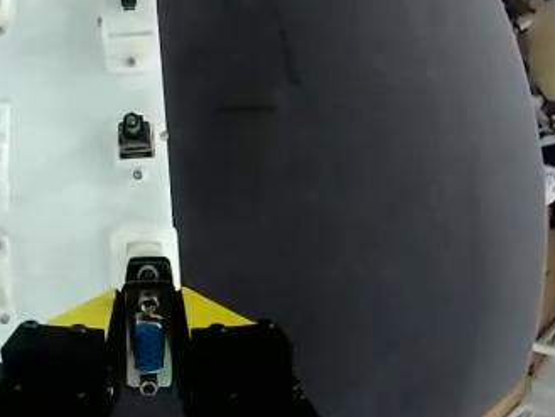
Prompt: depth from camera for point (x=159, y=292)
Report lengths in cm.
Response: 10.2

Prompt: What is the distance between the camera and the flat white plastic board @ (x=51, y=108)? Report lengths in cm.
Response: 15.3

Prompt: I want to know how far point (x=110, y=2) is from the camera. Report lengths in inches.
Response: 5.8

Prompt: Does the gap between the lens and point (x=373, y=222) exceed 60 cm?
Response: No

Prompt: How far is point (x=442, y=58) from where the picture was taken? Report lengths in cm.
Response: 28.4

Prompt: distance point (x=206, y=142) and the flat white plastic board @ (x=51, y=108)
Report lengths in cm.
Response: 8.8

